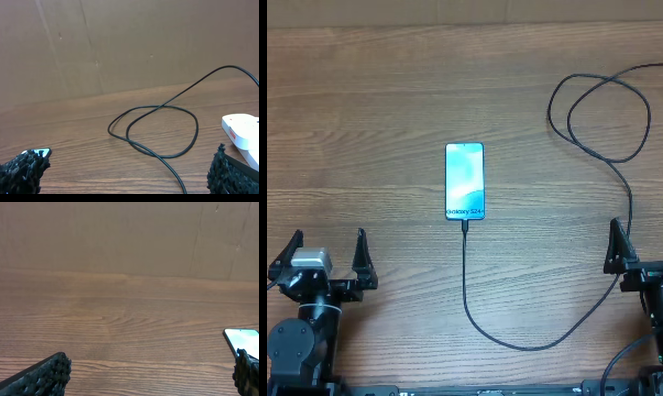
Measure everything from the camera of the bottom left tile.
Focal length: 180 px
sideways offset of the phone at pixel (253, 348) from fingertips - 19.1 cm to the right.
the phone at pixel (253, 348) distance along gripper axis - 18.7 cm.
